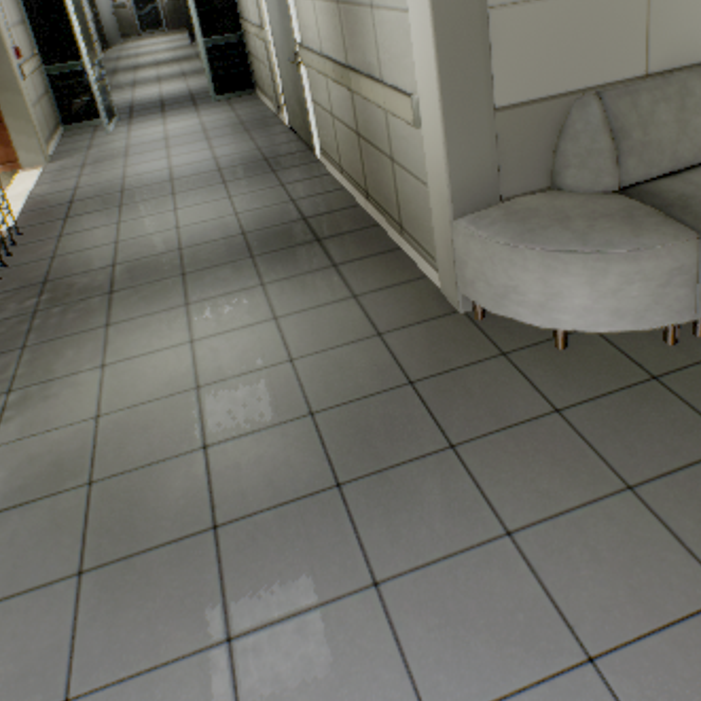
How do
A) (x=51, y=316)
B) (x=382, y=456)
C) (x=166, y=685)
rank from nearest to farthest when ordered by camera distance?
(x=166, y=685) < (x=382, y=456) < (x=51, y=316)

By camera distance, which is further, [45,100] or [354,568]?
[45,100]

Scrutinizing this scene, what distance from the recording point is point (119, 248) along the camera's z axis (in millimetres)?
5491

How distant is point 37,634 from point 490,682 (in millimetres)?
1522

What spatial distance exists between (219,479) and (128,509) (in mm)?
375

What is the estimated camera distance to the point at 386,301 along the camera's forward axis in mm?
4067

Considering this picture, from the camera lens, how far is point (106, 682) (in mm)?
2343

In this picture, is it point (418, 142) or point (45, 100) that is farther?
point (45, 100)

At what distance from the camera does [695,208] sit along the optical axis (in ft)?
10.1

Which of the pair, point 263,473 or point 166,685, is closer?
point 166,685

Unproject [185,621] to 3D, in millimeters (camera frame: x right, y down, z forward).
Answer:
(-545, 876, 2476)

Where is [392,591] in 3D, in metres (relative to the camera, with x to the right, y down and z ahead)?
(0.15, 0.78, 2.42)

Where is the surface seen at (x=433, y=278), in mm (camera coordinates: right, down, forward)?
(516, -465, 4164)

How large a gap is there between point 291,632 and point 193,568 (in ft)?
1.59

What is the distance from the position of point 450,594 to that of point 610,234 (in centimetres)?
168

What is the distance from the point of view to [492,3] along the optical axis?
302 cm

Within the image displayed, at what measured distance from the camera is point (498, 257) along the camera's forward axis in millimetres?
3239

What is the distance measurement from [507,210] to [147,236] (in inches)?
133

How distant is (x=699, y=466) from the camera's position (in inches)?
103

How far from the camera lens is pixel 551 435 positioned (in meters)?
2.90

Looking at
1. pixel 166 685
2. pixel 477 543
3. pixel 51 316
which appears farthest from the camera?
pixel 51 316

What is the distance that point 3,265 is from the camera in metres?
5.53

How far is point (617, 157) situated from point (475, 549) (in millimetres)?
2078
